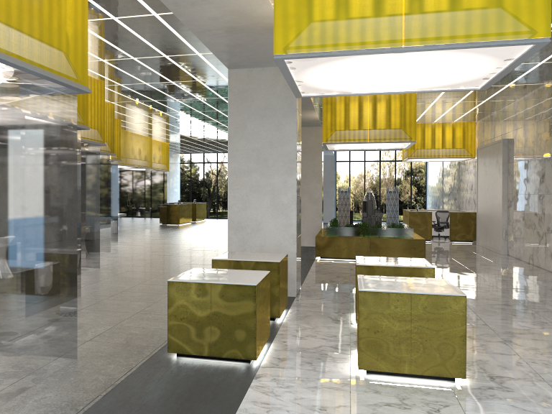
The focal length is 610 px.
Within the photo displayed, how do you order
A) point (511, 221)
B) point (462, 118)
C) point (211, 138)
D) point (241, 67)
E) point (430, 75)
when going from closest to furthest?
point (430, 75) < point (241, 67) < point (511, 221) < point (462, 118) < point (211, 138)

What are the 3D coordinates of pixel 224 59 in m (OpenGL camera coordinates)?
(-1.13, 3.26, -13.56)

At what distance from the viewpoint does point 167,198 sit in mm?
51132

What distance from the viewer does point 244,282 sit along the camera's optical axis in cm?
879

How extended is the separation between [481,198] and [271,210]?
18197 mm

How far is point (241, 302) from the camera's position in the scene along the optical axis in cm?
864

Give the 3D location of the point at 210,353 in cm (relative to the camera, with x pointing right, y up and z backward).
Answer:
(-94, -208, -870)

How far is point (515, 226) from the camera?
25178 millimetres

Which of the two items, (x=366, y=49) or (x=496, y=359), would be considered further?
(x=496, y=359)

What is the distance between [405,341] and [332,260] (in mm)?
14309

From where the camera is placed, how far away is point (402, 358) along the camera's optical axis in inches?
331

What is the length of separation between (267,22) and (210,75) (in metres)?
7.63

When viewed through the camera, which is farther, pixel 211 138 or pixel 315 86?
pixel 211 138

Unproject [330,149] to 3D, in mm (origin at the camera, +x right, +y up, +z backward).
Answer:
(2100, 2306, -25292)

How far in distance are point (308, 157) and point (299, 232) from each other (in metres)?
13.2

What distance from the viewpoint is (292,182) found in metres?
14.6

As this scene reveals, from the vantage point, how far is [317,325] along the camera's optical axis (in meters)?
11.6

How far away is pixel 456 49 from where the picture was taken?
778cm

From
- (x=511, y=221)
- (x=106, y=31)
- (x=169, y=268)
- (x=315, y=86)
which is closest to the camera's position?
(x=315, y=86)

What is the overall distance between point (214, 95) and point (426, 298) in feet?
49.6

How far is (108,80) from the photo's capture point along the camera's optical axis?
1841 centimetres

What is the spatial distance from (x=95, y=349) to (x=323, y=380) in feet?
11.2

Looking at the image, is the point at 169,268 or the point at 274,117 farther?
the point at 169,268
